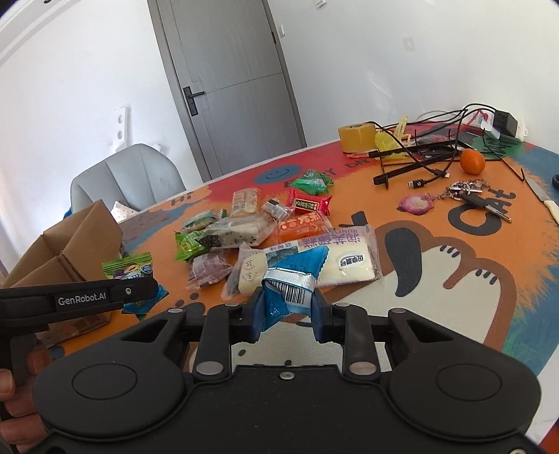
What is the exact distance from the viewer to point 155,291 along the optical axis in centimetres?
15.4

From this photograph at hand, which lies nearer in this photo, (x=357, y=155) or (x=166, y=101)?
(x=357, y=155)

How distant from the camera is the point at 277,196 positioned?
397mm

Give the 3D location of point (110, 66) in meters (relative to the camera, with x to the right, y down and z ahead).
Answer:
(-1.271, -1.180, 1.275)

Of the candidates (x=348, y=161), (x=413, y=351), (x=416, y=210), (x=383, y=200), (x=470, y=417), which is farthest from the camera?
(x=348, y=161)

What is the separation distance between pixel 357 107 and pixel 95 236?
114.6 cm

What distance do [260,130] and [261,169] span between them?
4.767 ft

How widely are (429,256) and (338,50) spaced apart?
1168 mm

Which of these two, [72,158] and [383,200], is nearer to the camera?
[383,200]

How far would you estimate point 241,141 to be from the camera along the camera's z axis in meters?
1.846

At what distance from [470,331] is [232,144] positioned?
191.5cm

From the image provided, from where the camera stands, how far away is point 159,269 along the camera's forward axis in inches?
11.93

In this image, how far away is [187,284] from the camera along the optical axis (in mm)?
261

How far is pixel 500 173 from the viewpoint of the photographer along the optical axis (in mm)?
292

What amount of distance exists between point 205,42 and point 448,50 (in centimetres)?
162.7

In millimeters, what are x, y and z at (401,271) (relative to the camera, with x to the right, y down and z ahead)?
(96, 34, 203)

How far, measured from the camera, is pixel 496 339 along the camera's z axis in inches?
4.74

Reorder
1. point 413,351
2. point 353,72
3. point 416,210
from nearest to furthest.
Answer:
point 413,351, point 416,210, point 353,72

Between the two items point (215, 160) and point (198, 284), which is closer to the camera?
point (198, 284)

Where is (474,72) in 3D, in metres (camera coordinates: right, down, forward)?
(0.482, -0.406, 0.445)

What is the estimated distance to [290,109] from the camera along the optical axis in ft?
6.048

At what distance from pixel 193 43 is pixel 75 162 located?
4.156 ft

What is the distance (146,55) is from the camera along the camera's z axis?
1.338m
